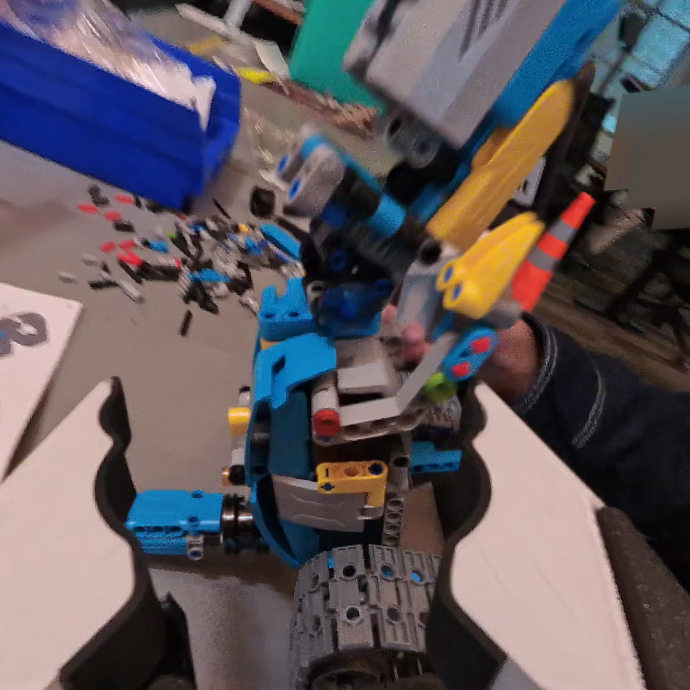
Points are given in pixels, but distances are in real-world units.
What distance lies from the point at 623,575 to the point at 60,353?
1.069 feet

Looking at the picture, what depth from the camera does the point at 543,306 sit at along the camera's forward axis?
3196 millimetres

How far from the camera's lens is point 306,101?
123.1 cm

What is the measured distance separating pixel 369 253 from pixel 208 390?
0.233 meters

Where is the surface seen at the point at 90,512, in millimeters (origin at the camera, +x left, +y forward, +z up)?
(44, 77, -29)

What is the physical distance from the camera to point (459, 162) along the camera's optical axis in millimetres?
135

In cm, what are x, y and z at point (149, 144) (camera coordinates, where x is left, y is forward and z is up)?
(19.1, 49.1, 18.7)

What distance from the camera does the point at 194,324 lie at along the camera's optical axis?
0.393 m

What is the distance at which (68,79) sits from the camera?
1.505ft

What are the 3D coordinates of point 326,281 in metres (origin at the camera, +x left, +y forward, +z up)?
(0.006, 0.146, 0.017)

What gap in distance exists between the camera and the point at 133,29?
582 mm

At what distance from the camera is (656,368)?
312.3 cm

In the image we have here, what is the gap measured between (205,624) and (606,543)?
19.7 cm

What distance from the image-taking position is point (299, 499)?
0.167 m

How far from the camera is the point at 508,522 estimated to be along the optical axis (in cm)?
8.3
